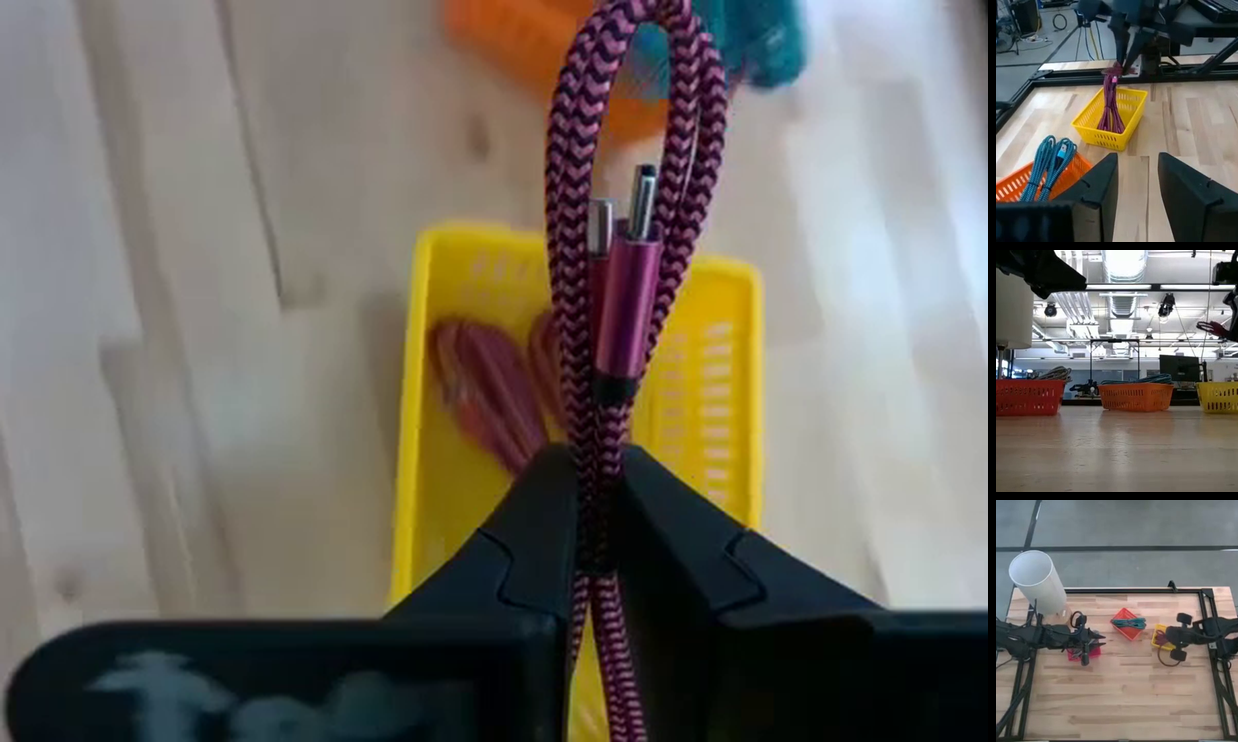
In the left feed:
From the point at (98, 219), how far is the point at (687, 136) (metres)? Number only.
0.213
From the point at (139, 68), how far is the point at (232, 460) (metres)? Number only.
0.137
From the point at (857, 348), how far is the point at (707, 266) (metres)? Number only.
0.125
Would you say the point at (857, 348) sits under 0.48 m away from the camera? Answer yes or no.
Yes.
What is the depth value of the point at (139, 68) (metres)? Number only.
0.235
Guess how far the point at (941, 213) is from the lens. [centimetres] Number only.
30.7
